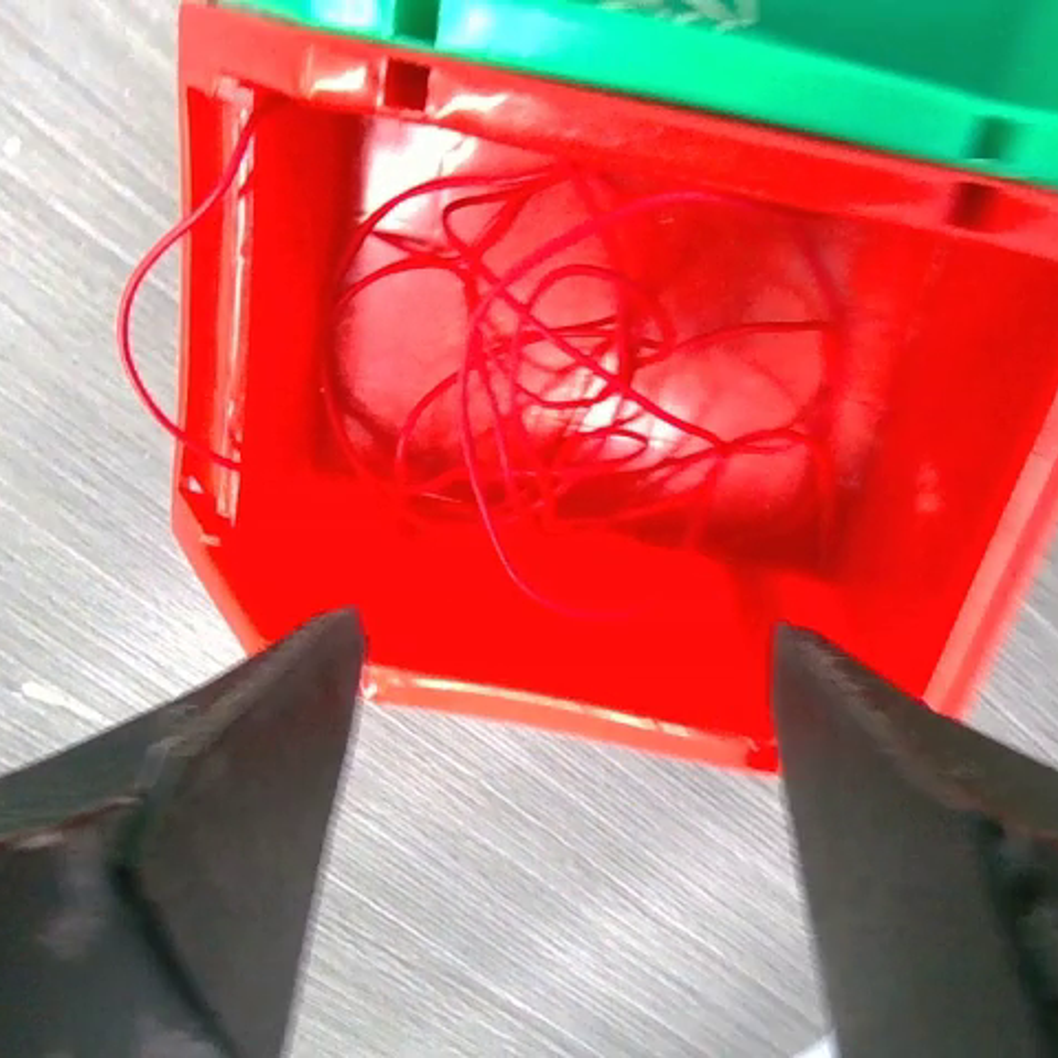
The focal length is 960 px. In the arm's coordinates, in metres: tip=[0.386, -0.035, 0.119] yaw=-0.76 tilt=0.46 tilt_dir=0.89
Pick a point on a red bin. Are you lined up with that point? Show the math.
Red bin: pixel (986, 285)
Spot straight below the gripper: (585, 427)
Gap right in the picture ≈ 0.085 m
Gap up in the picture ≈ 0.042 m
Picture right, in the arm's axes = (cos(yaw), sin(yaw)) = (cos(-0.76), sin(-0.76)) = (0.725, -0.689)
Picture up, in the arm's axes = (-sin(yaw), cos(yaw)) = (0.689, 0.725)
Move = gap right × picture right + gap up × picture up = 0.085 × (0.725, -0.689) + 0.042 × (0.689, 0.725) = (0.091, -0.028) m
Target = tip + move = (0.386, -0.035) + (0.091, -0.028) = (0.477, -0.063) m
Distance to move = √(0.091² + (-0.028)²) = 0.095 m
Lined up (within 0.02 m)? 0.095 ≥ 0.02, so no
